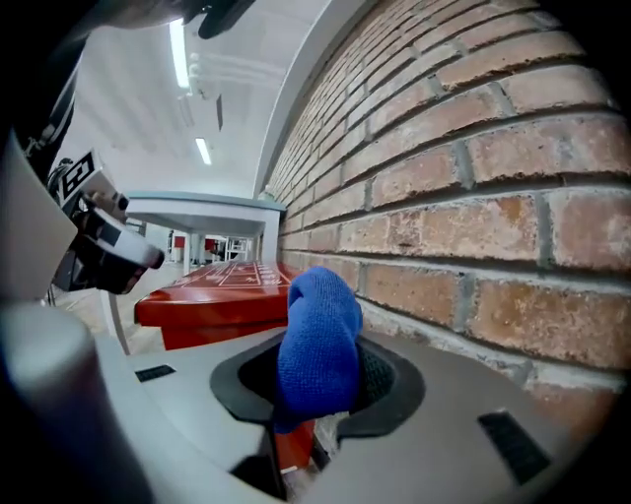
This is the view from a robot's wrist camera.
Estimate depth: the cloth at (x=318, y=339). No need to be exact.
6cm
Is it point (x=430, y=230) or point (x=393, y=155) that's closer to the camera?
Point (x=430, y=230)
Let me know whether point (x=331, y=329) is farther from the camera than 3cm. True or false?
True
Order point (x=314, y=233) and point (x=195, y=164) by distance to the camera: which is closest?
Point (x=314, y=233)
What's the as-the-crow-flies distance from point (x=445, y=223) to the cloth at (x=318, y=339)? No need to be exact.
13cm
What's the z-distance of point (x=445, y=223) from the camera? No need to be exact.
10cm
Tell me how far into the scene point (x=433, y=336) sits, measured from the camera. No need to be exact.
10cm
